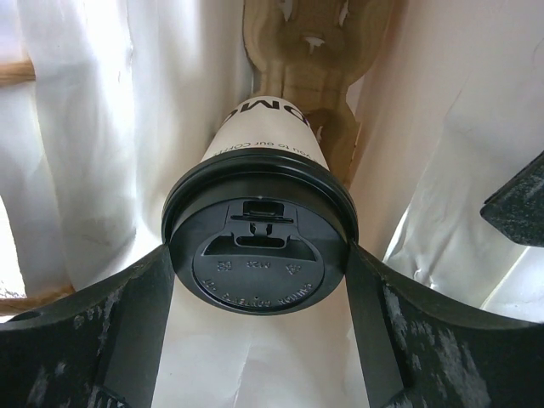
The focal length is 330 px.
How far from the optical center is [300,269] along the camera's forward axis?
0.452ft

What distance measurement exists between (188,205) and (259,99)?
0.102 m

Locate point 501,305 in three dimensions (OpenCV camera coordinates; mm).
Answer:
(68, 30, 99)

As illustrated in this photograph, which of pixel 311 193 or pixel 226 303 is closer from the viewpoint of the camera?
pixel 311 193

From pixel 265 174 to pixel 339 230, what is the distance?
0.116ft

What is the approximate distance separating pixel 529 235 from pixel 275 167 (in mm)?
80

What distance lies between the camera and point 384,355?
0.093m

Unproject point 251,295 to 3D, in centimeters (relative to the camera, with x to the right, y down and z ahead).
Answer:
(-1.0, 4.0, 15.0)

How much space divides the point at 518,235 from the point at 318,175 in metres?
0.067

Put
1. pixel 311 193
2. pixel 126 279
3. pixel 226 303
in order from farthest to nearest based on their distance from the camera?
pixel 226 303 → pixel 311 193 → pixel 126 279

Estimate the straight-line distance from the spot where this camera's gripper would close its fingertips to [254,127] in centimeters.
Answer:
5.8

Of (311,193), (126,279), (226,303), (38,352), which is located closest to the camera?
(38,352)

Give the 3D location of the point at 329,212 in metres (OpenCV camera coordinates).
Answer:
(0.021, 0.003, 0.127)

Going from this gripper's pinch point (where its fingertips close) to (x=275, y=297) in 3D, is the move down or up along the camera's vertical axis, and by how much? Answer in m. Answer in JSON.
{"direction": "down", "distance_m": 0.021}

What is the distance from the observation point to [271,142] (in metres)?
0.139

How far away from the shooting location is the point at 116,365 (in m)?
0.088

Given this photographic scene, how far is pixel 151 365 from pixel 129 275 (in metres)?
0.034

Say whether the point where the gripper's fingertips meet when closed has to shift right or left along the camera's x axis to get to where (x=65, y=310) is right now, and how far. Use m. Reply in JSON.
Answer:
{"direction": "left", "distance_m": 0.042}

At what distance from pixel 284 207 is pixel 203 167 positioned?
0.117 feet

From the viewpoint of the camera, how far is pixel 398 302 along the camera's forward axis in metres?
0.083

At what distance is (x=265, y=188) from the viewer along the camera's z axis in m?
0.121

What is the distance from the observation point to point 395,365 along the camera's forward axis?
85mm

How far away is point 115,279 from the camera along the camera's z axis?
3.98 inches

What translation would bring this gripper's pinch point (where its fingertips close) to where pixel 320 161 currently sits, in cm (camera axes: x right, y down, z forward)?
(2.7, -4.0, 0.4)

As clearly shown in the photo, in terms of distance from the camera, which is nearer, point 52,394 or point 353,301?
point 52,394

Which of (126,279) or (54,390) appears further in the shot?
(126,279)

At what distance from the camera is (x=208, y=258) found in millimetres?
136
